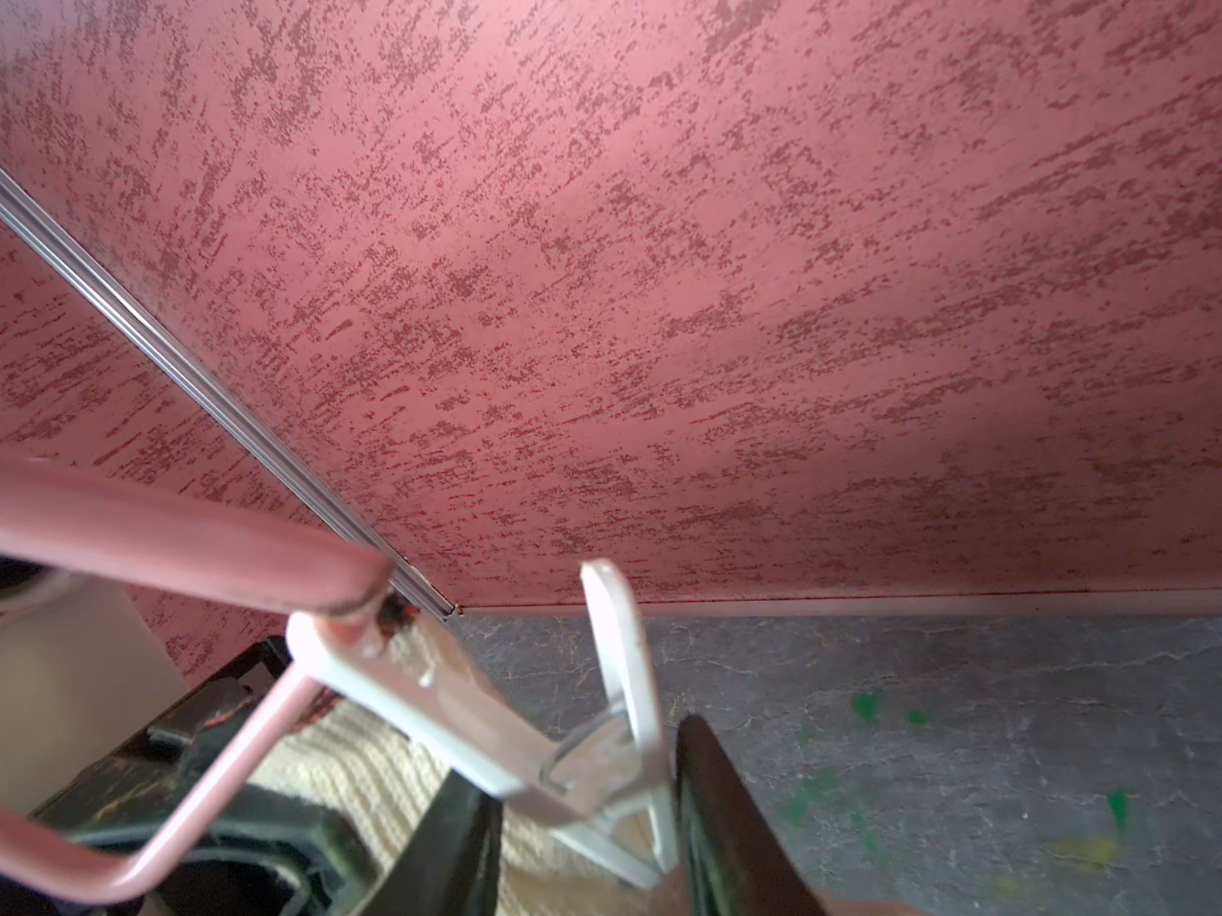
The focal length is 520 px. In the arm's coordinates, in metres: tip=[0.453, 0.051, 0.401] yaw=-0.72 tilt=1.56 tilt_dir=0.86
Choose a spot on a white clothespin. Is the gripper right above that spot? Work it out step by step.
White clothespin: pixel (497, 744)
Spot straight below the gripper: (591, 749)
Gap right in the image: about -0.004 m
Gap up in the image: about -0.011 m
Image right, in the arm's axes = (cos(yaw), sin(yaw)) = (cos(-0.72), sin(-0.72)) = (0.752, -0.659)
Image up, in the arm's axes = (-sin(yaw), cos(yaw)) = (0.659, 0.752)
Move = gap right * image right + gap up * image up = -0.004 * (0.752, -0.659) + (-0.011) * (0.659, 0.752) = (-0.010, -0.006) m
Goal = tip + move = (0.453, 0.051) + (-0.010, -0.006) = (0.443, 0.045) m
Distance to move = sqrt((-0.010)^2 + (-0.006)^2) = 0.012 m
Lined up (within 0.02 m)? 0.012 < 0.02, so yes
